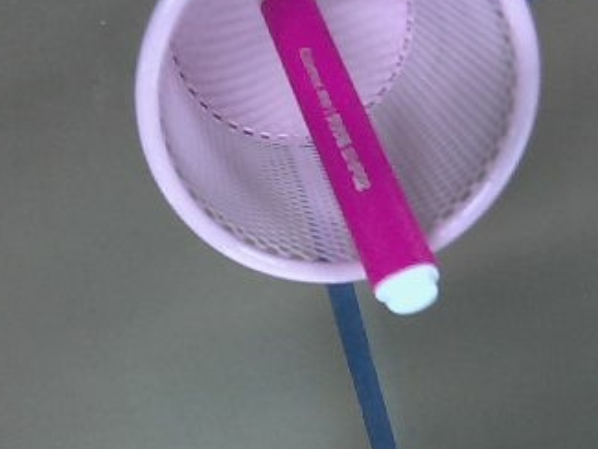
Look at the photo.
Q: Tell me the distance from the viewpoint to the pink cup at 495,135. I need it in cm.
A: 20.1
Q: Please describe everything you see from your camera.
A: I see a pale pink, round mesh container with a bright magenta marker lying over its opening and rim. The marker has a whitish end and light lettering on its side. A dark blue strip runs down from the container across a plain grayish surface.
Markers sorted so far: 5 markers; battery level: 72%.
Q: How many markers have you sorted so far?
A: I have sorted 5 markers so far.
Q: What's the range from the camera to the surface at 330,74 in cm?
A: 21.6
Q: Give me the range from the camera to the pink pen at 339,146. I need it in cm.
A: 20.6
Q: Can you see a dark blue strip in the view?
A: Yes, a dark blue strip is visible below the round container.
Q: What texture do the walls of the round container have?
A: A fine mesh with small holes
